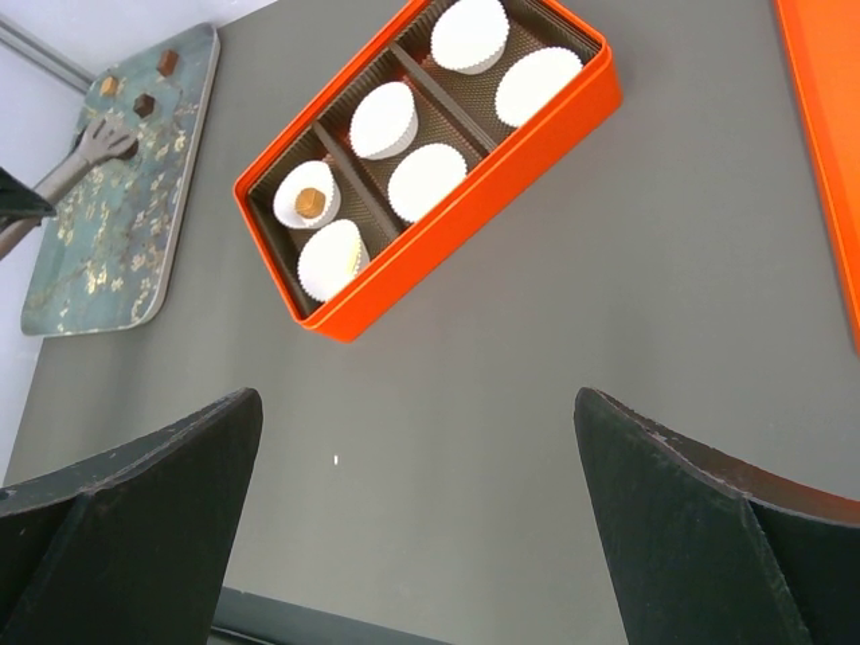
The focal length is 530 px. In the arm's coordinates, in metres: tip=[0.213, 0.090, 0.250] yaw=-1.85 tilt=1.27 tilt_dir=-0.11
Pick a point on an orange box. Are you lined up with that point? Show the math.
Orange box: at (505, 157)
Where the gripper would land if lowered straight down: (593, 470)
Error right in the picture ≈ -0.027 m
Error up in the picture ≈ 0.221 m
Picture right, in the arm's axes = (cos(yaw), sin(yaw)) = (cos(-1.85), sin(-1.85)) = (-0.276, -0.961)
Picture up, in the arm's axes = (-sin(yaw), cos(yaw)) = (0.961, -0.276)
Move = error right * picture right + error up * picture up = -0.027 * (-0.276, -0.961) + 0.221 * (0.961, -0.276) = (0.220, -0.035) m
New position = tip + move = (0.213, 0.090) + (0.220, -0.035) = (0.433, 0.055) m
Distance to move = sqrt(0.220^2 + (-0.035)^2) = 0.223 m
Lined up (within 0.02 m)? 0.223 >= 0.02, so no
